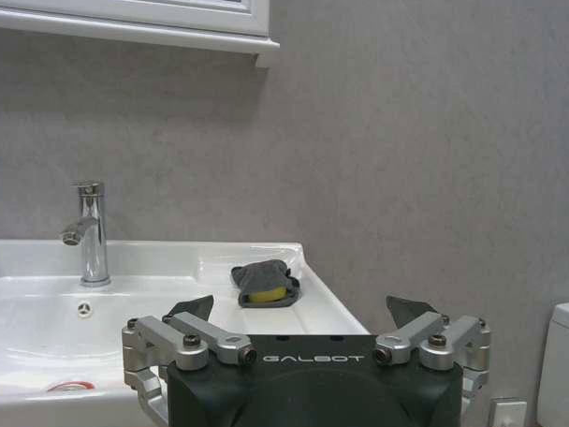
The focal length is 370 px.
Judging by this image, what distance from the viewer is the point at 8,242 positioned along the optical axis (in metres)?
0.686

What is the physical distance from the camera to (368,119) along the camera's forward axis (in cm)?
80.3

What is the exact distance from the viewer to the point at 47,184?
704mm

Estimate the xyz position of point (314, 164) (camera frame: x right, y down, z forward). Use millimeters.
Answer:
(65, -106, 796)

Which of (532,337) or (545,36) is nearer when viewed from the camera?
(545,36)

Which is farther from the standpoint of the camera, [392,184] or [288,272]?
[392,184]

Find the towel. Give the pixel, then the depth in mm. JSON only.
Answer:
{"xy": [266, 283], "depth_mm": 620}

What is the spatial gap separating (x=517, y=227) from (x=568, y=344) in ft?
1.025

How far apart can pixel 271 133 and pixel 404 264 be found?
0.433 m

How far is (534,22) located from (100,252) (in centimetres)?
105.2

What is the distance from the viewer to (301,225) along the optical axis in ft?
2.650

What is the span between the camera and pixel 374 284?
0.858 m

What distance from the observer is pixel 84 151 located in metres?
0.708

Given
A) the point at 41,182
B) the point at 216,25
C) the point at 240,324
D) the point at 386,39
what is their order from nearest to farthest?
1. the point at 240,324
2. the point at 216,25
3. the point at 41,182
4. the point at 386,39

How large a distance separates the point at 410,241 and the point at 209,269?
466 mm

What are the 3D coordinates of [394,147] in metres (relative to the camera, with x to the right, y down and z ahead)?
(0.245, -0.147, 0.822)

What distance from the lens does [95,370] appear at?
59.6cm

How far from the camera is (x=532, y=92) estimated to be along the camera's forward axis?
2.821 feet
